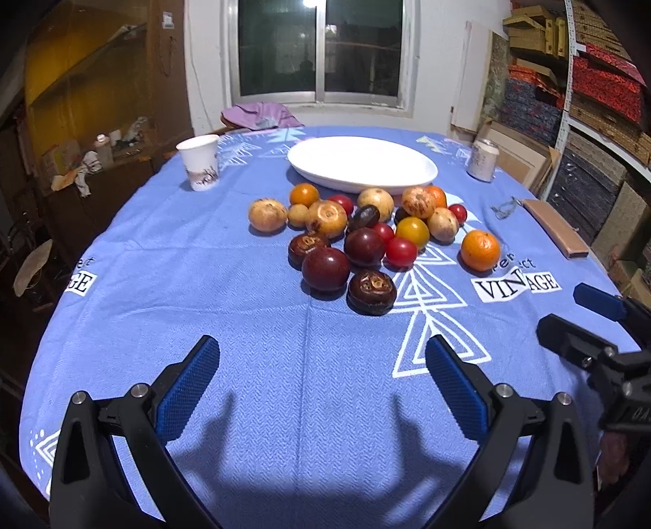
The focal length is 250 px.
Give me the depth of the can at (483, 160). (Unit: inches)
17
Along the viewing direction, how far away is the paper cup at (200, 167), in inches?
14
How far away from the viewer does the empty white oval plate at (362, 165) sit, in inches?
17
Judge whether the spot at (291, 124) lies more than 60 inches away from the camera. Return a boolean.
false
